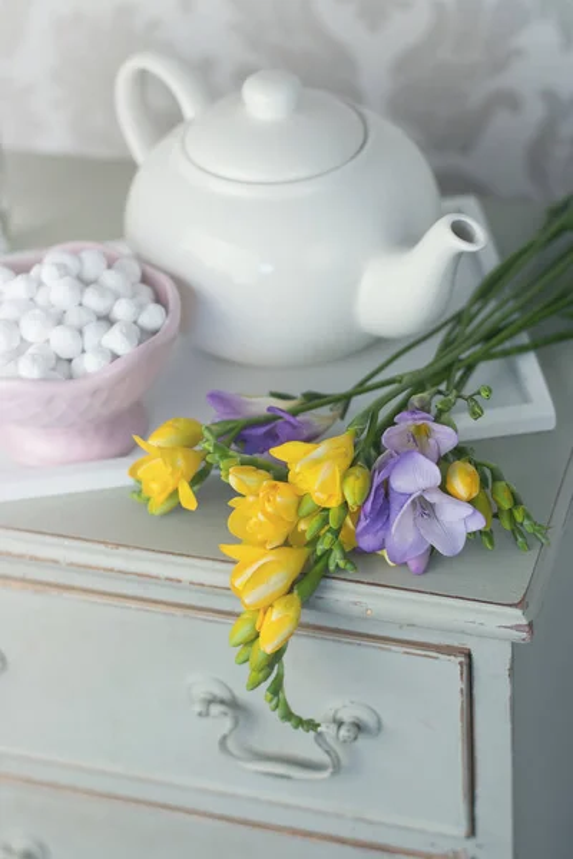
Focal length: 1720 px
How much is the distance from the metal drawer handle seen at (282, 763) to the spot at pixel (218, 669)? 6.8 centimetres
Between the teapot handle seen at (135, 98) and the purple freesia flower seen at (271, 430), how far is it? 27.9 centimetres
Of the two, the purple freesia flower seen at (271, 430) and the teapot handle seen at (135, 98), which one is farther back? the teapot handle
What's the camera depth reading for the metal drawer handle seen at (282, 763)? 96.0 centimetres
